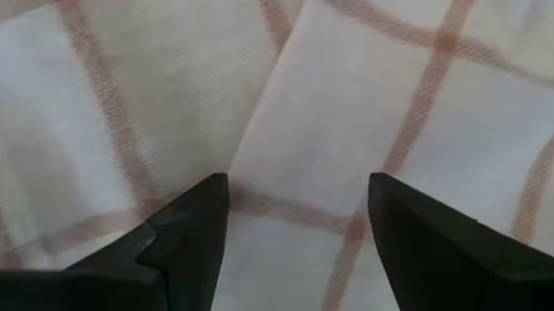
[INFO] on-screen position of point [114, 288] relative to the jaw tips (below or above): below
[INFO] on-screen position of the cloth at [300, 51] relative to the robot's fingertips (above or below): above
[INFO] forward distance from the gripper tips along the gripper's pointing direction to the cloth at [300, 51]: 0.02 m
